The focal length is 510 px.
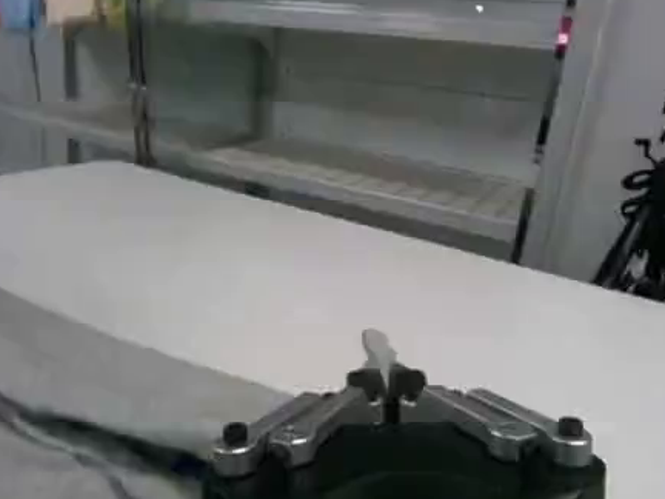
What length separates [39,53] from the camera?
7.348 ft

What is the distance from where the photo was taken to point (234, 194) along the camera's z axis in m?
0.857

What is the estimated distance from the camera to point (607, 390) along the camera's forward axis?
1.297ft

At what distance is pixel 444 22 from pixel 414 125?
1.509ft

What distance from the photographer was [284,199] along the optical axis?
172.2 cm

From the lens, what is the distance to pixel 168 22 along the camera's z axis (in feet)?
4.298

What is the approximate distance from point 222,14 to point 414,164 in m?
0.615

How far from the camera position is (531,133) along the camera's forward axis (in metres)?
1.266

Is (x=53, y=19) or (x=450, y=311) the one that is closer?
(x=450, y=311)

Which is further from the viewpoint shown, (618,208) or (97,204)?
(618,208)

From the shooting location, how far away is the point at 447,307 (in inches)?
20.47

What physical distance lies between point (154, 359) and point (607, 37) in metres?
1.319

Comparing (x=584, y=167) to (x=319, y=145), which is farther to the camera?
(x=319, y=145)

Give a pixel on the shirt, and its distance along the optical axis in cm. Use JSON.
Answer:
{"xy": [16, 379], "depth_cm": 37.0}

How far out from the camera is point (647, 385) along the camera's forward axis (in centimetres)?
40.4

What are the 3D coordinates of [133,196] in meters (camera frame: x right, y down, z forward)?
(-0.306, -0.081, 0.815)

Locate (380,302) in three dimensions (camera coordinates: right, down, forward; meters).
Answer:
(0.050, 0.055, 0.521)

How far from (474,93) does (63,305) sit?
1136 mm
